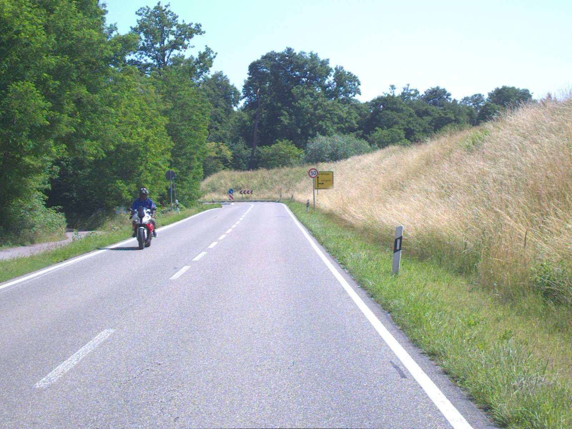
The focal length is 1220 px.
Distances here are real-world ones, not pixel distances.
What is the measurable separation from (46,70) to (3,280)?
90.1 feet

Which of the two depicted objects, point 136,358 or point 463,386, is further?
point 136,358

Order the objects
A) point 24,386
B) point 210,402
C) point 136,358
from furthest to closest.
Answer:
1. point 136,358
2. point 24,386
3. point 210,402

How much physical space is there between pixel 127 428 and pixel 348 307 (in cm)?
848

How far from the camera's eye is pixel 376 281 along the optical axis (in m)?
19.6

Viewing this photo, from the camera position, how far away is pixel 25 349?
11.7 m

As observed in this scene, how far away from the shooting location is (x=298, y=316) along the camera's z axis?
590 inches

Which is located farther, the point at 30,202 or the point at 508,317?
the point at 30,202

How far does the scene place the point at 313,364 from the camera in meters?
10.8

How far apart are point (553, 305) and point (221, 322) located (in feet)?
13.1

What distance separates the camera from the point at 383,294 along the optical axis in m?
18.0

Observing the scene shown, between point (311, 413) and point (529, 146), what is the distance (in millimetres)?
24558

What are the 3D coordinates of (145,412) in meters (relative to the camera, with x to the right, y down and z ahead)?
(-0.97, 1.36, 8.46)

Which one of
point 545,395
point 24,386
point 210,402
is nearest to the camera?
point 545,395

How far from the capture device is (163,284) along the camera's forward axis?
19.9 metres

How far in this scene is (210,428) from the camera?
25.7 feet

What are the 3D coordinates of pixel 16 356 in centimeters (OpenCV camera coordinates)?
(-246, 130, 1122)

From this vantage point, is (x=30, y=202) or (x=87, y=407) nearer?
(x=87, y=407)

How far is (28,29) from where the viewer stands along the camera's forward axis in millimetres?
45273

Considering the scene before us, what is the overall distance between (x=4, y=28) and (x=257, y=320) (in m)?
33.6

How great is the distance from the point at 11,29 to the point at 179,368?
36.9 m

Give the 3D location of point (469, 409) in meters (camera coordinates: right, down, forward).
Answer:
(1.30, 1.37, 8.68)

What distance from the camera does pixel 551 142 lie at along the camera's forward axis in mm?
31895
